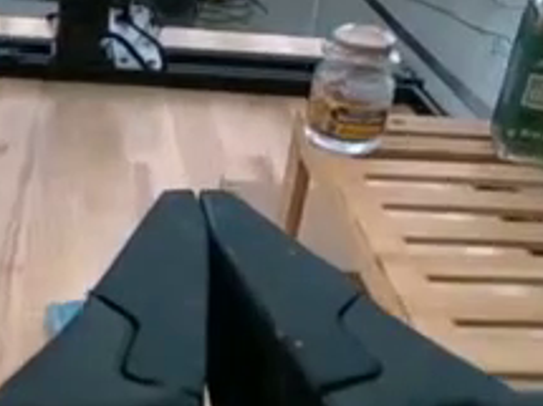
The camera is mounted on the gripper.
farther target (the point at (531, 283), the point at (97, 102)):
the point at (97, 102)
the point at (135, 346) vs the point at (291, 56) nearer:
the point at (135, 346)
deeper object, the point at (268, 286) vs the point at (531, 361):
the point at (531, 361)
